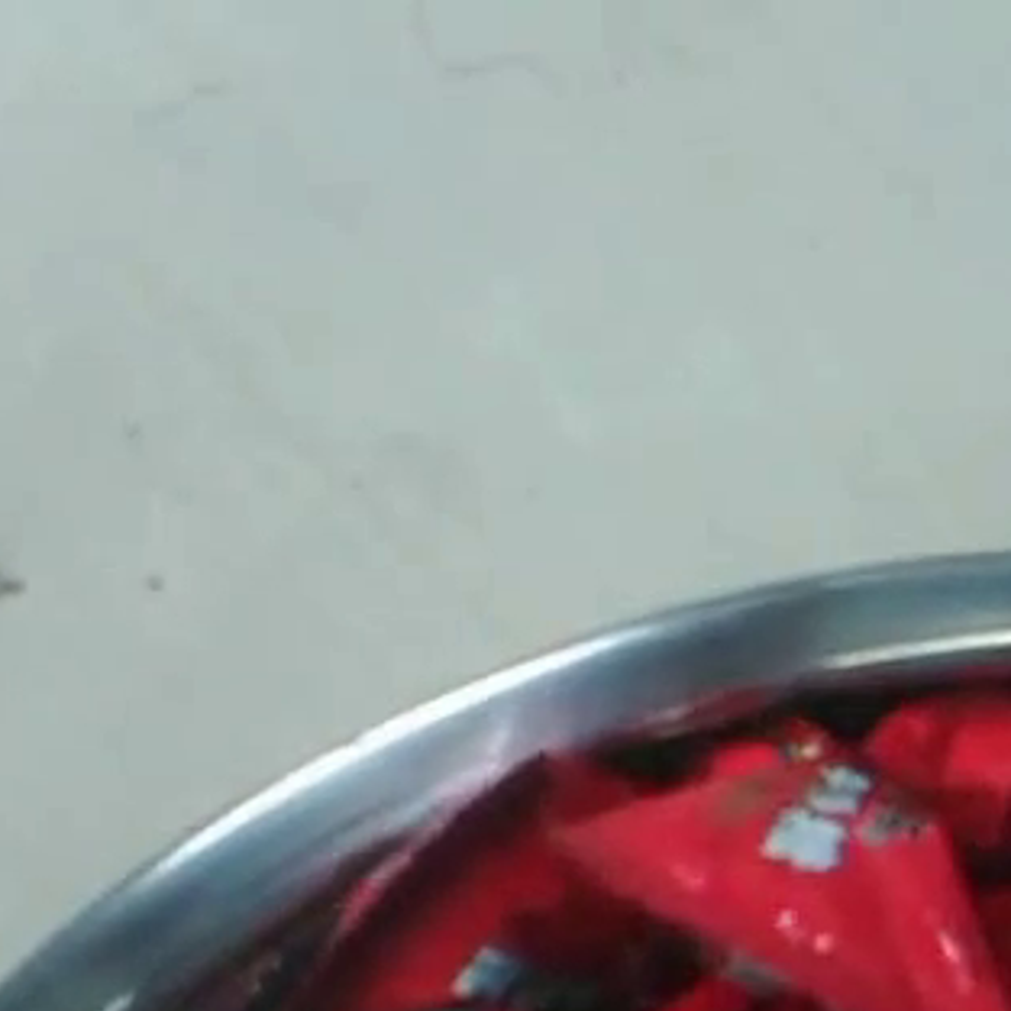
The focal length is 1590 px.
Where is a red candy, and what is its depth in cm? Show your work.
Location: (786, 857)
Edge pixels: (787, 981), (892, 795)
Size in pixels = sqrt((892 - 787)**2 + (981 - 795)**2) = 214 px
Physical size ~ 1.5 cm
Distance = focal length * physical size / size in pixels = 1590 * 1.5 / 214 = 11.1 cm
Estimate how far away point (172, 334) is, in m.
0.14
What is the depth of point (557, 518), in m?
0.15
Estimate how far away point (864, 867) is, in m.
0.11
